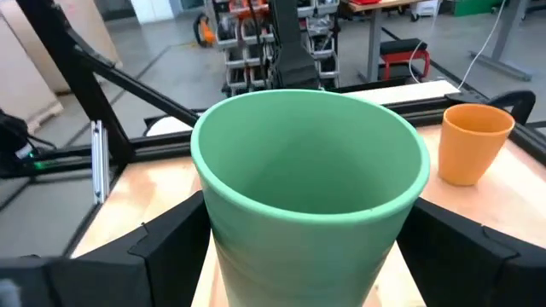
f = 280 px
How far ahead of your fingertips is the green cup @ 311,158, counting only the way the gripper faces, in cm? 2.8 centimetres or so.
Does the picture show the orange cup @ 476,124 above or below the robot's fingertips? In the picture, the orange cup @ 476,124 is above the robot's fingertips.
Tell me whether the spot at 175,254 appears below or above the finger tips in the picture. The spot at 175,254 appears below the finger tips in the picture.
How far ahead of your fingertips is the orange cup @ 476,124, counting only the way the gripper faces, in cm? 28.4 centimetres or so.
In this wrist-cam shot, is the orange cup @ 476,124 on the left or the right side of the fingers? Right, judging by the image.
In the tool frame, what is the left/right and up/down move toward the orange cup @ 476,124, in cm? It's 27.7 centimetres right and 4.1 centimetres down in the gripper's frame.
